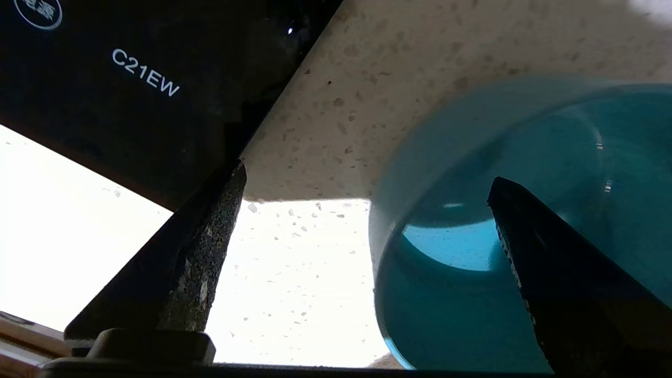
The scene depth at the spot at pixel column 120, row 128 is 0.118 meters.
A straight line from the spot at pixel column 330, row 229 to the spot at pixel column 120, row 128 would be 0.091 meters long.
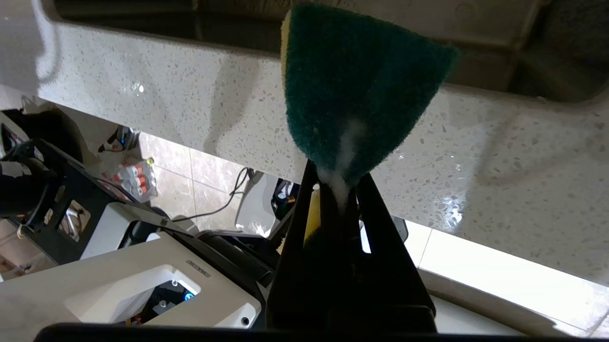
The scene depth at the spot at pixel column 369, row 81 is 0.089 meters.
A straight line from the spot at pixel column 151, row 311 to the spot at pixel column 478, row 30 would be 0.583 meters long.
